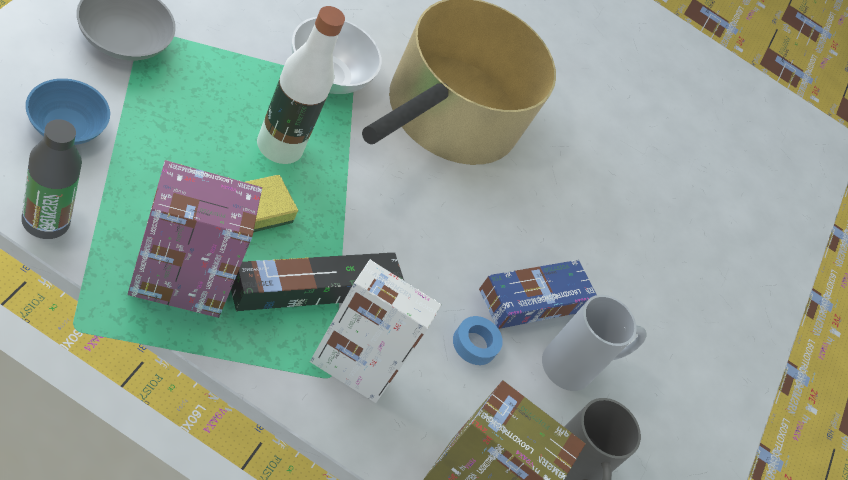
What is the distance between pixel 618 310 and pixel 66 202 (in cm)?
63.4

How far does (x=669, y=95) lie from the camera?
1767mm

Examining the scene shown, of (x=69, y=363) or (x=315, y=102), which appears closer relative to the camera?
(x=69, y=363)

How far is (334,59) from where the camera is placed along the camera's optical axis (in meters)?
1.547

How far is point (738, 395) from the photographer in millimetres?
1467

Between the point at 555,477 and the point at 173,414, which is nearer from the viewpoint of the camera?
the point at 555,477

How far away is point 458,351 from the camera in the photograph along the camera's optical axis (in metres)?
1.346

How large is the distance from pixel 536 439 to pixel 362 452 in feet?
0.663

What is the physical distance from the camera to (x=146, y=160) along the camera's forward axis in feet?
4.424

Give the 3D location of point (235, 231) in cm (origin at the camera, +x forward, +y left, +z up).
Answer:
(113.5, 18.8, 0.8)

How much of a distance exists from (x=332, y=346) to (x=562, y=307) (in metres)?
0.326

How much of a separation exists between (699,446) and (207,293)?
2.061ft

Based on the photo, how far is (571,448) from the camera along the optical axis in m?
1.152

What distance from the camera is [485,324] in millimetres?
1364

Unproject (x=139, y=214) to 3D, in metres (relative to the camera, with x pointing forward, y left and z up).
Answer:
(1.302, 0.326, 0.029)

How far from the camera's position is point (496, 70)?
5.339ft

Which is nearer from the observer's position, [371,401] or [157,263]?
[157,263]
